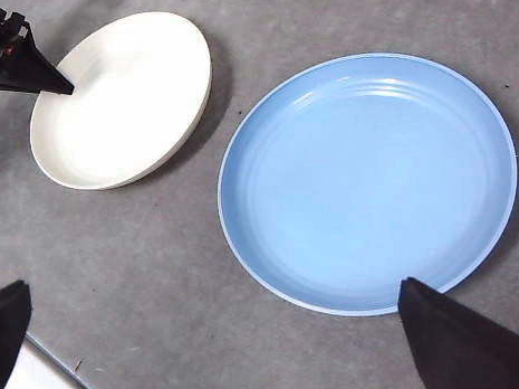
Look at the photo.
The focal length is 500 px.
**Question:** How far left/right must the TCP travel to sit in line with the white plate at column 140, row 73?
**Answer:** 7.5 cm left

**Question:** How far left/right must the TCP travel to sit in line with the blue plate at column 367, row 176?
**Answer:** 11.0 cm right

